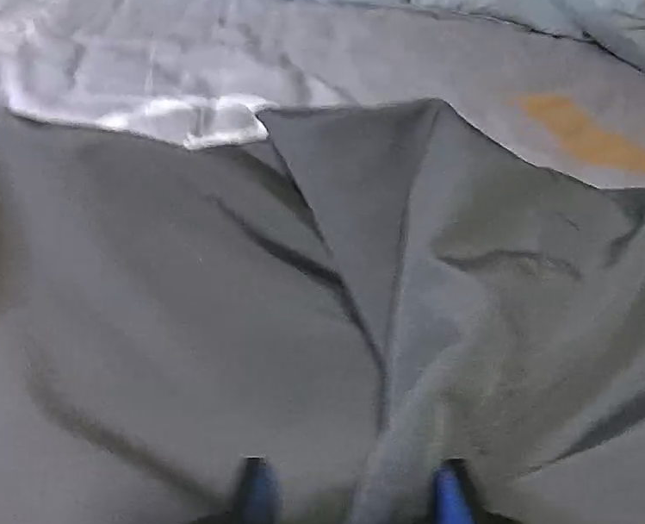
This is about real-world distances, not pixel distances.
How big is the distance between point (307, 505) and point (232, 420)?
3.0cm

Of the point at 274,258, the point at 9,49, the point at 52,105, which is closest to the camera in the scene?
the point at 274,258

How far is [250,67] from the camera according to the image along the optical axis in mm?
374

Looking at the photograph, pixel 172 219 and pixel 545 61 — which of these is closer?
pixel 172 219

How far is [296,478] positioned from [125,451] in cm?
4.5

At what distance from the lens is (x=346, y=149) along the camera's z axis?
0.635 feet

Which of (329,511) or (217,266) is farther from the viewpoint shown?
(217,266)

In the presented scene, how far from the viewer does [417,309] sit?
14.4 centimetres

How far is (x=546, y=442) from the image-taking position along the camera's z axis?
0.435 ft

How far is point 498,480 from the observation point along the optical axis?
0.128 metres

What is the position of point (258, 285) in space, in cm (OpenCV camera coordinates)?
(-1.9, 0.7, 16.0)

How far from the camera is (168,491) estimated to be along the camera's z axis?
117 millimetres

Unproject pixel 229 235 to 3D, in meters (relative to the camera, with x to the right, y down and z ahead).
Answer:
(-0.030, -0.009, 0.168)

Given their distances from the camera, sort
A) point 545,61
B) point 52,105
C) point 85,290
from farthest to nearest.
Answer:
point 545,61, point 52,105, point 85,290

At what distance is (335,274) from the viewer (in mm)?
169

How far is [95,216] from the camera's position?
0.158 meters

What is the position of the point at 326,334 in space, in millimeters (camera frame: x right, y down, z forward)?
(1, 21, 155)

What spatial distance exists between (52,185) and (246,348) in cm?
8.6

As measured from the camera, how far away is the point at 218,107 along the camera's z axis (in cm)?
32.9

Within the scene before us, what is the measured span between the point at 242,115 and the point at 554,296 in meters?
0.235

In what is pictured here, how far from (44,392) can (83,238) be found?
0.050 meters

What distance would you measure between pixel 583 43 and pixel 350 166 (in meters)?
0.635

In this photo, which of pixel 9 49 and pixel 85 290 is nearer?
pixel 85 290
